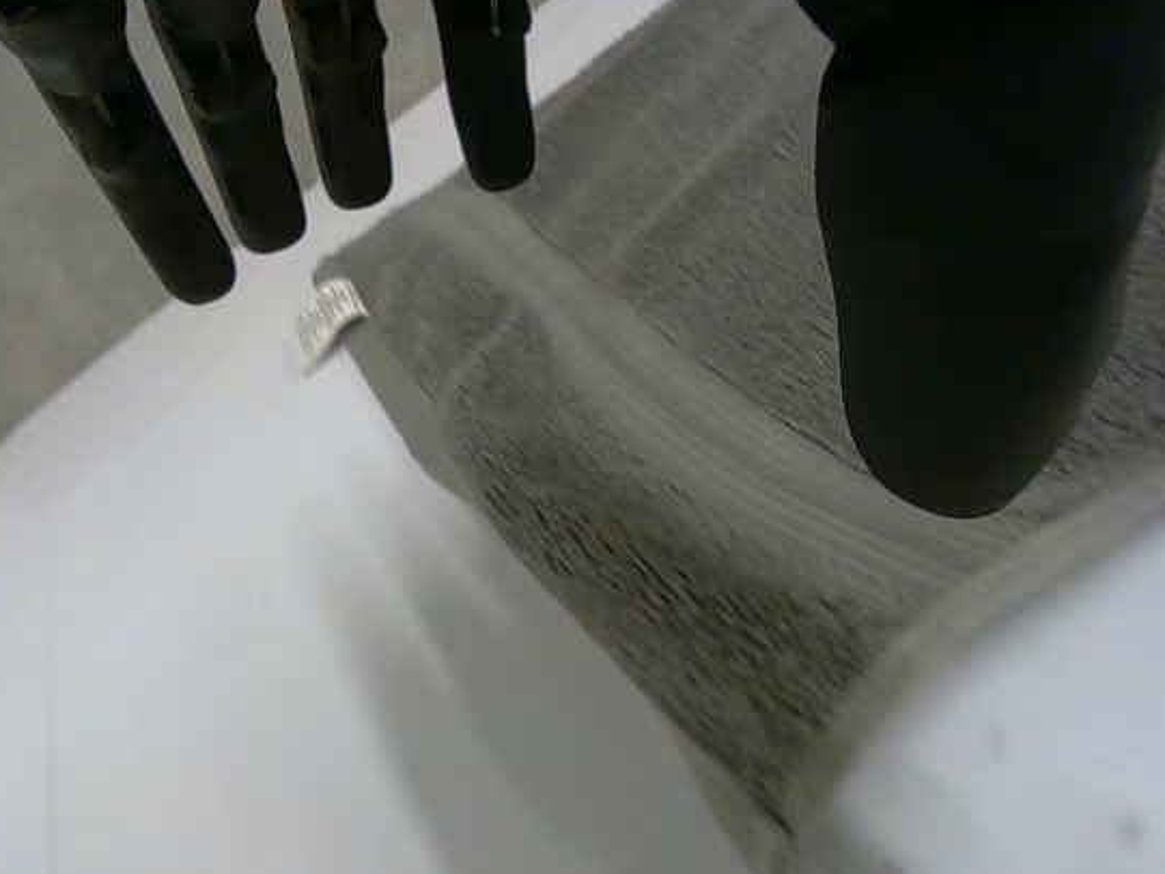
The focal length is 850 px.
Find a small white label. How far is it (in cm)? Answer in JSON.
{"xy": [339, 306], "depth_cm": 45.1}
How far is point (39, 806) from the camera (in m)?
0.31
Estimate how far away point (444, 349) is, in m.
0.36
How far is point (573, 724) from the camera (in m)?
0.22
